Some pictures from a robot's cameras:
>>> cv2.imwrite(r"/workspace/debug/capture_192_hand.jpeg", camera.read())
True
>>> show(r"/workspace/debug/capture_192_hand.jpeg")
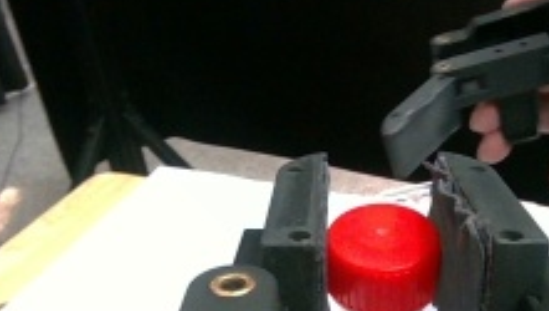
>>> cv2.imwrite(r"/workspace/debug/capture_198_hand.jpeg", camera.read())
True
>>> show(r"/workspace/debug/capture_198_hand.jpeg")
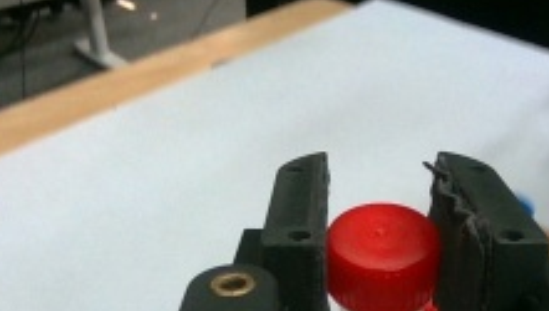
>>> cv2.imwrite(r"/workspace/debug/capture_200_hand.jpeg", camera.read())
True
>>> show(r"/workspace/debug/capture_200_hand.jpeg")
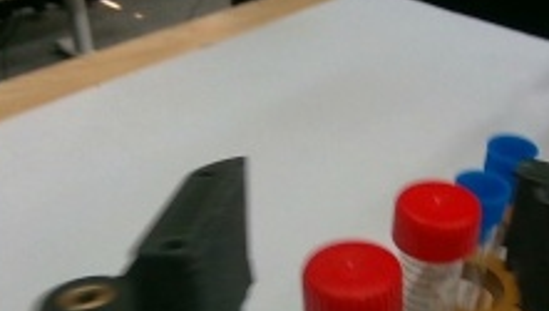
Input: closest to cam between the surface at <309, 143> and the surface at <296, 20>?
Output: the surface at <309, 143>
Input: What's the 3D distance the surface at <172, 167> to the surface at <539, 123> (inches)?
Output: 11.7 inches
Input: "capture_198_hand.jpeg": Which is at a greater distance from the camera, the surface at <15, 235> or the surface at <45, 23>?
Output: the surface at <45, 23>
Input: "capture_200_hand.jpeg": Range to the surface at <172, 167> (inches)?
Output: 14.4 inches
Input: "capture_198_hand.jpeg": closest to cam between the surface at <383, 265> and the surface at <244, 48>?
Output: the surface at <383, 265>
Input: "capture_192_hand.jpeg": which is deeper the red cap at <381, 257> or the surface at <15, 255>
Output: the surface at <15, 255>
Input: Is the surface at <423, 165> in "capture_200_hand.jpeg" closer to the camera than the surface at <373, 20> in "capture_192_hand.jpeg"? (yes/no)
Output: yes
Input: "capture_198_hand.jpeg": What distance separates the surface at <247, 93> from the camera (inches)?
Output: 19.6 inches
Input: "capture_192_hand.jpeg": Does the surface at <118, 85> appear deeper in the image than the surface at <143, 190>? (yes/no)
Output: yes
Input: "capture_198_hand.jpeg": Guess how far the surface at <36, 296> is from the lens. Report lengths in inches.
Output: 11.9 inches
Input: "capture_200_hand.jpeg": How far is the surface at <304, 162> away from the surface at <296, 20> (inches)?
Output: 10.7 inches
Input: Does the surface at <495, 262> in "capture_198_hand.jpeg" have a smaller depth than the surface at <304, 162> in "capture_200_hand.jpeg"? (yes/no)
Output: yes
